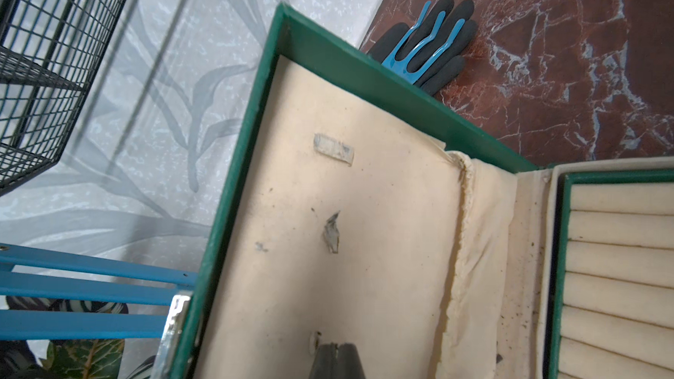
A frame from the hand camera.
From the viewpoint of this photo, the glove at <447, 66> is 27.6 cm away.
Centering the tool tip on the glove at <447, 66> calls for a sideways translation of 12.1 cm to the right.
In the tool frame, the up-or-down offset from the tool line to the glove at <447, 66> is 9.6 cm up.
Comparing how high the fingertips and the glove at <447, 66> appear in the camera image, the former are lower.
